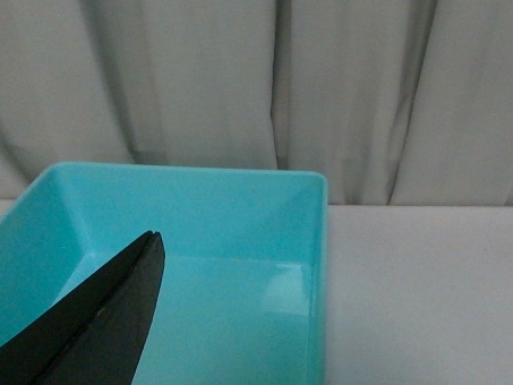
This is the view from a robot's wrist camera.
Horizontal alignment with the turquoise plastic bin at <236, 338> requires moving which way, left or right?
left

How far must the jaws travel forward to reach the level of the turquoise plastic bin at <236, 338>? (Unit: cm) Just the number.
15.9

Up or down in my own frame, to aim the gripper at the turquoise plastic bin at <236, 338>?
down

